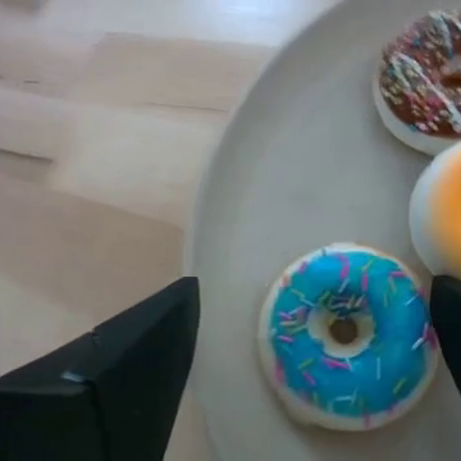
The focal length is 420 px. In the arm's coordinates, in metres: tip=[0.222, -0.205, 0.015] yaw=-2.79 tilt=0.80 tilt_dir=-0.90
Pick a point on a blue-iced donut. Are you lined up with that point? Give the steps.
Blue-iced donut: pixel (348, 346)
Where the gripper would land, going straight down: (330, 301)
Error right in the image ≈ 0.003 m
Error up in the image ≈ -0.012 m
Image right, in the arm's axes = (cos(yaw), sin(yaw)) = (cos(-2.79), sin(-2.79)) = (-0.939, -0.344)
Image up, in the arm's axes = (-sin(yaw), cos(yaw)) = (0.344, -0.939)
Move = error right * image right + error up * image up = 0.003 * (-0.939, -0.344) + (-0.012) * (0.344, -0.939) = (-0.007, 0.010) m
New position = tip + move = (0.222, -0.205) + (-0.007, 0.010) = (0.215, -0.195) m
Length of the move = sqrt((-0.007)^2 + 0.010^2) = 0.012 m
Lined up (within 0.02 m)? 0.012 < 0.02, so yes
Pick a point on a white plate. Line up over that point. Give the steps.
White plate: pixel (311, 173)
Where the gripper would land, going straight down: (330, 301)
Error right in the image ≈ -0.009 m
Error up in the image ≈ 0.048 m
Image right, in the arm's axes = (cos(yaw), sin(yaw)) = (cos(-2.79), sin(-2.79)) = (-0.939, -0.344)
Image up, in the arm's axes = (-sin(yaw), cos(yaw)) = (0.344, -0.939)
Move = error right * image right + error up * image up = -0.009 * (-0.939, -0.344) + 0.048 * (0.344, -0.939) = (0.025, -0.042) m
New position = tip + move = (0.222, -0.205) + (0.025, -0.042) = (0.247, -0.247) m
Length of the move = sqrt(0.025^2 + (-0.042)^2) = 0.049 m
Lined up before the move (within 0.02 m)? 0.049 >= 0.02, so no
